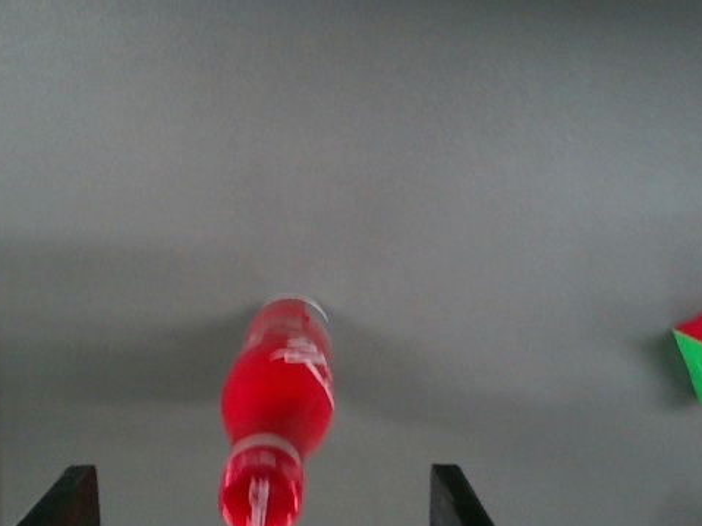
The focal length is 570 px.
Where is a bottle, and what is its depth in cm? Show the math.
Position in the image: (279, 384)
Endpoints: (221, 416), (329, 419)
Size in the image = √((329 - 221)² + (419 - 416)²) = 108 px
Actual size ≈ 4.6 cm
Distance from the camera = focal length × actual size / size in the image = 570 × 4.6 / 108 = 24.3 cm
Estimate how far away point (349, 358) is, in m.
0.372
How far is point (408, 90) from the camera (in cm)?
33.7
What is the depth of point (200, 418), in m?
0.382
